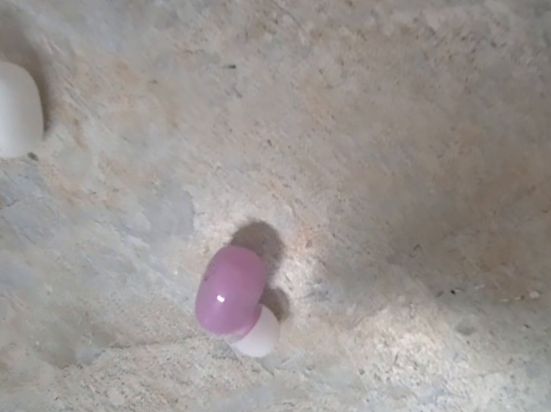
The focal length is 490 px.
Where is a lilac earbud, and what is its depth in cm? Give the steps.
Location: (232, 313)
Edge pixels: (221, 248), (244, 353)
Size in pixels = √((244 - 221)² + (353 - 248)²) = 107 px
True size ≈ 2.5 cm
Distance from the camera = focal length × true size / size in pixels = 490 × 2.5 / 107 = 11.4 cm
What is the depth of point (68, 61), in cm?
12.0
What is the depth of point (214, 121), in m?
0.12
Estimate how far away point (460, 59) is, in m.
0.11
